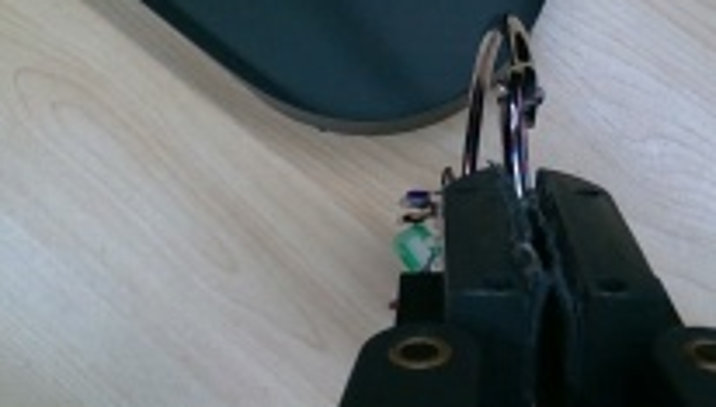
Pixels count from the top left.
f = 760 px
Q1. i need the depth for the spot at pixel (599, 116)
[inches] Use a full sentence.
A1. The camera is separated from the spot at pixel (599, 116) by 12.3 in.

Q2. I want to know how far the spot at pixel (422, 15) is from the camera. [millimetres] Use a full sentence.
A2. Along the camera's viewing axis, the spot at pixel (422, 15) is 324 mm out.

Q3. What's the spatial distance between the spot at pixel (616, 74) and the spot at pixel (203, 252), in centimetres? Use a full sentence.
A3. The Euclidean distance from the spot at pixel (616, 74) to the spot at pixel (203, 252) measures 19.0 cm.

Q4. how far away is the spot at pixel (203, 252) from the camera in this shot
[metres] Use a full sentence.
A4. The camera is separated from the spot at pixel (203, 252) by 0.321 m.

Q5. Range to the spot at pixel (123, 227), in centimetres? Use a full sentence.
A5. The spot at pixel (123, 227) has a depth from the camera of 32.5 cm.

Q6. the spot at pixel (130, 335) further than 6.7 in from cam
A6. Yes.

